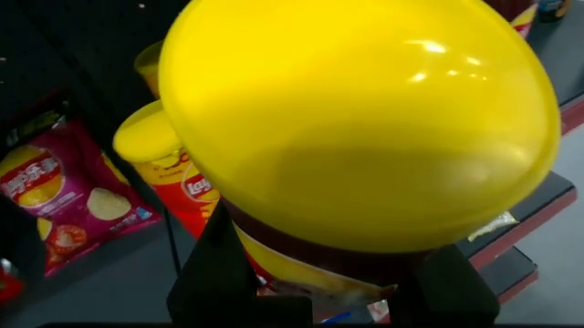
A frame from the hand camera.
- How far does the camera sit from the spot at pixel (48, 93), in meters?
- Approx. 0.402 m.
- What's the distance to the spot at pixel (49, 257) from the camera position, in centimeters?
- Approx. 41.1 cm.
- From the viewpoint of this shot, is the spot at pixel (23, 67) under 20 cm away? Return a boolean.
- False
